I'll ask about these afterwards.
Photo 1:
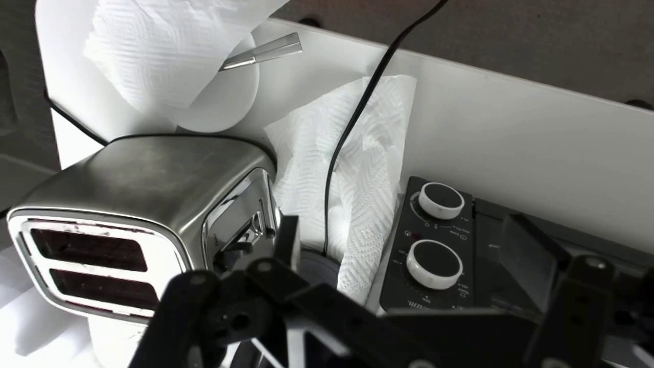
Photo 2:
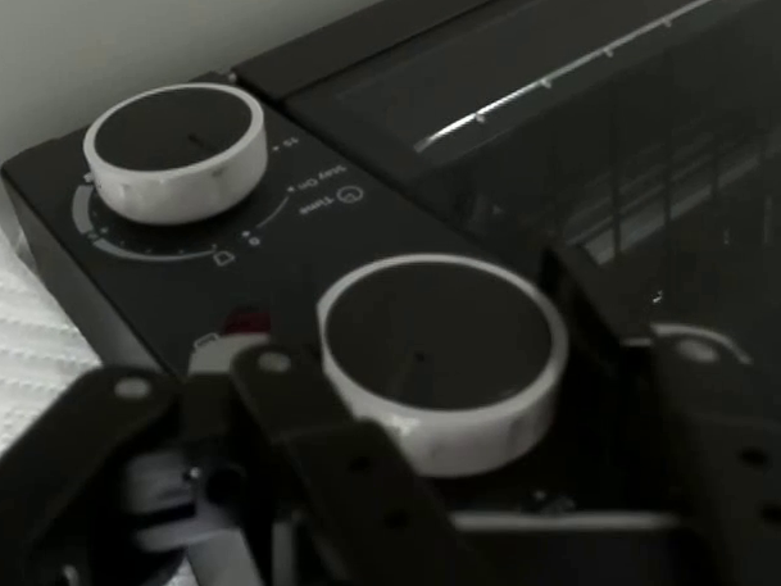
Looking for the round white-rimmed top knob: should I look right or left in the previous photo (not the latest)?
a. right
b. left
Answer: a. right
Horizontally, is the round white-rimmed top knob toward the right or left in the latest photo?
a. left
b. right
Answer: a. left
